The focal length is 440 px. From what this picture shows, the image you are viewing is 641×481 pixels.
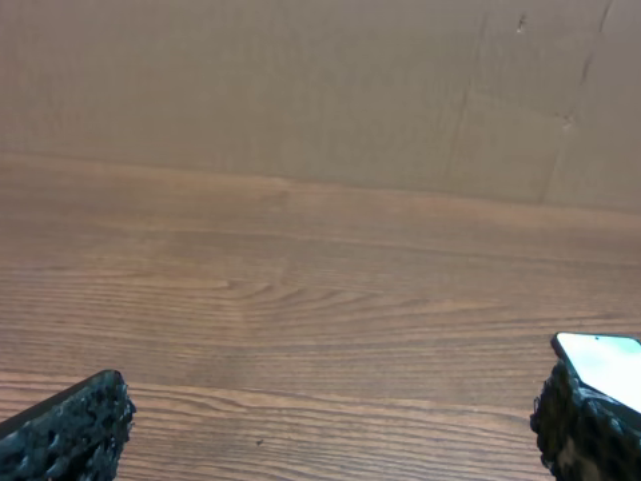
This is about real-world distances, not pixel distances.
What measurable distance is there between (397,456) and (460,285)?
20.7cm

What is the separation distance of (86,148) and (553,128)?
65.5cm

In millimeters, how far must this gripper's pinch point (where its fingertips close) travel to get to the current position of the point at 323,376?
232

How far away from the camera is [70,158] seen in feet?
2.091

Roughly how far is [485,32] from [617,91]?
19.8 centimetres

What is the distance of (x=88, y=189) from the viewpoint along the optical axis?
1.826 ft

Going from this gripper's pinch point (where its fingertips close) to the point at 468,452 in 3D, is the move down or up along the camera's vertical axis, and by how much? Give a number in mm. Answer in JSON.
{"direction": "down", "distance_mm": 101}

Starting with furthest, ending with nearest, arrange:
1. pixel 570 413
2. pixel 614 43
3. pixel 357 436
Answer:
pixel 614 43 > pixel 357 436 > pixel 570 413

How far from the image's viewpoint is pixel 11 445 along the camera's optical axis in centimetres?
6.6

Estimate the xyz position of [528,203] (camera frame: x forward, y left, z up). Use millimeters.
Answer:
(616, -303, 53)

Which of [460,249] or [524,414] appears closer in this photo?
[524,414]

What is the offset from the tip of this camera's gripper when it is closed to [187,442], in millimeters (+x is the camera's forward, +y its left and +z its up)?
(172, 84, -90)

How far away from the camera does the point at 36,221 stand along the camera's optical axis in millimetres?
480

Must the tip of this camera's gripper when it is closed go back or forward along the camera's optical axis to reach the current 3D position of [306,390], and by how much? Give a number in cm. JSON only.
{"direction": "forward", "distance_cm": 21.0}

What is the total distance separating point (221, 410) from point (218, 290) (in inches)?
5.14

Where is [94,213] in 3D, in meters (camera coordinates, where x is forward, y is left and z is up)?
(0.503, 0.256, 0.031)

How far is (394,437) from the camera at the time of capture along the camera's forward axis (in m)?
0.277

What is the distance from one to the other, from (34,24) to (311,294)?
500mm

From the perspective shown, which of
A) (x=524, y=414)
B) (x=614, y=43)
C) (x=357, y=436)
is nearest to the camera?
(x=357, y=436)

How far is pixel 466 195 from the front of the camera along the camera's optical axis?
2.046 ft

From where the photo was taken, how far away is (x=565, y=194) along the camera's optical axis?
621 millimetres

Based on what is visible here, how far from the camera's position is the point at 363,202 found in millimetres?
580

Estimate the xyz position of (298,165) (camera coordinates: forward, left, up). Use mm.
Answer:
(623, 31, 108)

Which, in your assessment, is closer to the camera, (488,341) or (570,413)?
(570,413)

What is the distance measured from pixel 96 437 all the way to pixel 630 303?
491 mm

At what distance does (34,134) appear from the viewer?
2.049 feet

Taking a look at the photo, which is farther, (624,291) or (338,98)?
(338,98)
